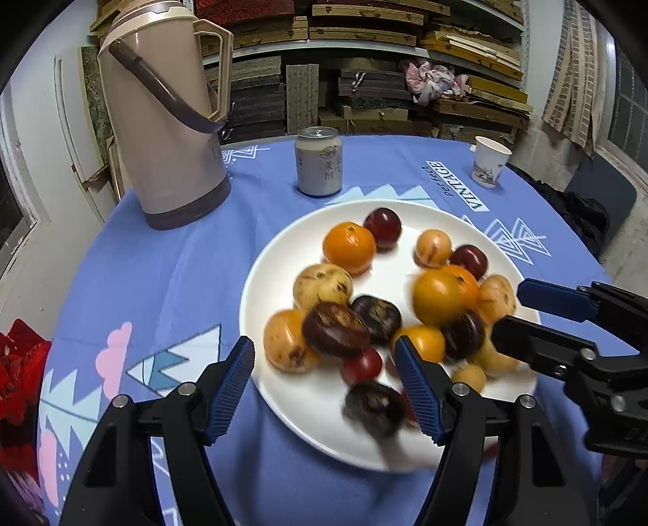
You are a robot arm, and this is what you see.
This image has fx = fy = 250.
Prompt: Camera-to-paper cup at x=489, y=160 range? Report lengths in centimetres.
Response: The depth is 34.0cm.

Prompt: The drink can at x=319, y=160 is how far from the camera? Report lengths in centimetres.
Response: 29.8cm, roughly.

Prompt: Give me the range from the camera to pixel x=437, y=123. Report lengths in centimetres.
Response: Somewhere near 107.0cm.

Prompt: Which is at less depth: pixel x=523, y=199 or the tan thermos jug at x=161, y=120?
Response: It looks like the tan thermos jug at x=161, y=120 is nearer.

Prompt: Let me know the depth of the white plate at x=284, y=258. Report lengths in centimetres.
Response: Roughly 22.4cm.

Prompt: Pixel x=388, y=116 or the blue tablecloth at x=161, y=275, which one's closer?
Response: The blue tablecloth at x=161, y=275, I think.

